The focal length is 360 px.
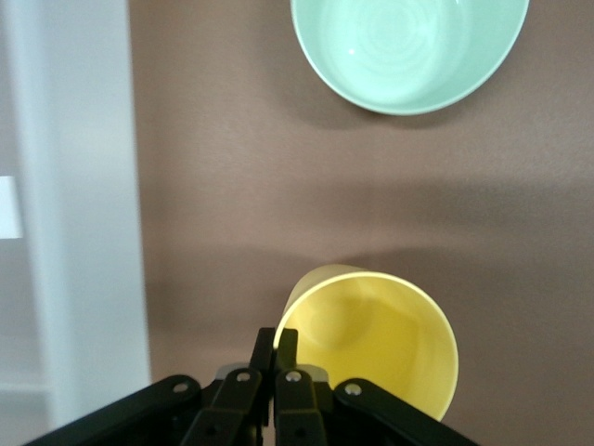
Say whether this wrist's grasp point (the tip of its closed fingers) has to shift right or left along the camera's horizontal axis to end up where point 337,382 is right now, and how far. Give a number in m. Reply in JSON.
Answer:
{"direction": "right", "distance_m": 0.032}

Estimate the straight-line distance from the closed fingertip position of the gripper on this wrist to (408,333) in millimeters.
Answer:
76

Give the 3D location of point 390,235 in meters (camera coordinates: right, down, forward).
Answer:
(0.062, 0.006, 0.247)

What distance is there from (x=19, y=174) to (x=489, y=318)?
13.84 inches

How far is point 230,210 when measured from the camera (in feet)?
0.826

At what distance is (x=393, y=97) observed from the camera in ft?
0.761

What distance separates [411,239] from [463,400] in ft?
0.417

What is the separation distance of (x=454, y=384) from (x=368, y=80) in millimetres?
181

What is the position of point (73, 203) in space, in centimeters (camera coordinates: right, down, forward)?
(-11.4, -1.2, 18.0)

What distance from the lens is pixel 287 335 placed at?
0.152m

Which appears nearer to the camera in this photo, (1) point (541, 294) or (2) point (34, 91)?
(2) point (34, 91)

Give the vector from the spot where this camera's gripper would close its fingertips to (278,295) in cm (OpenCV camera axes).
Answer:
(-0.5, -1.4, 9.4)

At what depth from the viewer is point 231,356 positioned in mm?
268

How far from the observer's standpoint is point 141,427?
9.5 centimetres

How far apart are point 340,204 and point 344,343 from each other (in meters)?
0.092

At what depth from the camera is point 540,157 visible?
0.763ft

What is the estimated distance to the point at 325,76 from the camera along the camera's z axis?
199mm

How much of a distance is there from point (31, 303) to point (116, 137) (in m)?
0.154

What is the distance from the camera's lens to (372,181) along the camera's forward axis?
242 mm

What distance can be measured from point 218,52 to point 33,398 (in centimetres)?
29.4

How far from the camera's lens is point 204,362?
27.0 cm

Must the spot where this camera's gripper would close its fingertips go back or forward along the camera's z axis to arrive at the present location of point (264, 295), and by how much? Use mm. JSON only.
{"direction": "forward", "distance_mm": 95}

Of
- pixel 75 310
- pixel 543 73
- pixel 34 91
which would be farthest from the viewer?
pixel 543 73

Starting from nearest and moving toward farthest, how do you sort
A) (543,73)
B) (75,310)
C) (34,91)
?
(34,91)
(75,310)
(543,73)

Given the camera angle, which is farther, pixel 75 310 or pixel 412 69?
pixel 412 69

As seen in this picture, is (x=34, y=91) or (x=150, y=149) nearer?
(x=34, y=91)

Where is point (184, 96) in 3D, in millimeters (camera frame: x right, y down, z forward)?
(-78, -88, 242)
